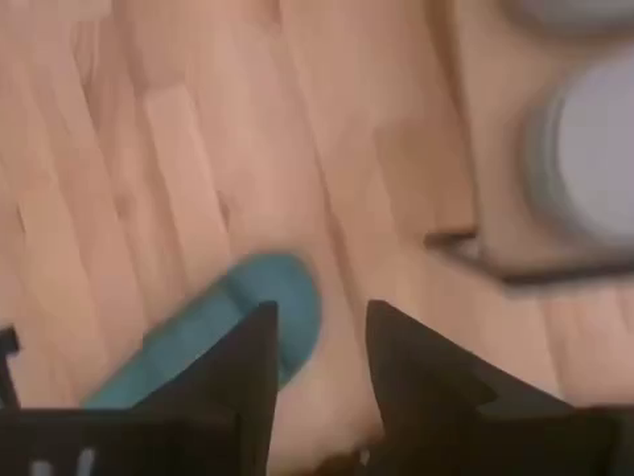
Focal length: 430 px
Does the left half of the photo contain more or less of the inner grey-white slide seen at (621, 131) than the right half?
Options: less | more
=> less
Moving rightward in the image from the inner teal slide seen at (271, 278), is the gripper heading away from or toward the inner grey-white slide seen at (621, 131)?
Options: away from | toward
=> toward
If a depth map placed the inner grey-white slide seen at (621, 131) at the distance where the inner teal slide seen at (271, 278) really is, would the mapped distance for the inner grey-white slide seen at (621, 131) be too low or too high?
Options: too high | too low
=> too high
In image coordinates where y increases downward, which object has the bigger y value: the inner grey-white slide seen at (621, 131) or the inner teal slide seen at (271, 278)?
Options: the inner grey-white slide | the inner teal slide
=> the inner teal slide
